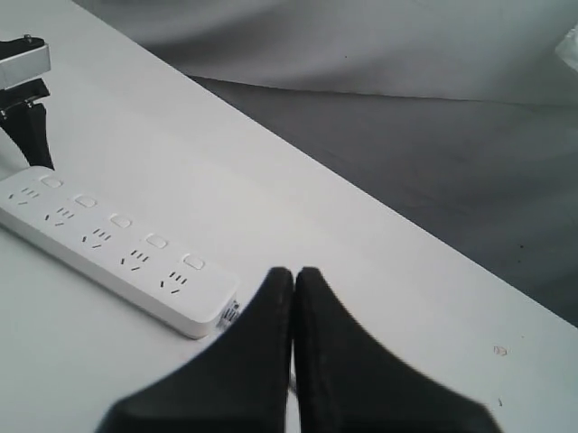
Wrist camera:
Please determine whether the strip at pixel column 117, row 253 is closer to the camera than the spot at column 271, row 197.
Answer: yes
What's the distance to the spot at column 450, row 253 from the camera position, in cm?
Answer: The spot at column 450, row 253 appears at a camera distance of 64.9 centimeters.
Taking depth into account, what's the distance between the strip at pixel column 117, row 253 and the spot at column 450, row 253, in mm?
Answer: The straight-line distance between the strip at pixel column 117, row 253 and the spot at column 450, row 253 is 459 millimeters.
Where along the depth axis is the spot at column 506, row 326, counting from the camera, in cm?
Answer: Seen from the camera, the spot at column 506, row 326 lies at a depth of 56.7 centimeters.
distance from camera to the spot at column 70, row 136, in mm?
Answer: The spot at column 70, row 136 is at a depth of 564 millimeters.
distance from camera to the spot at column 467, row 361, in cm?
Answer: The range from the camera to the spot at column 467, row 361 is 49.8 centimeters.
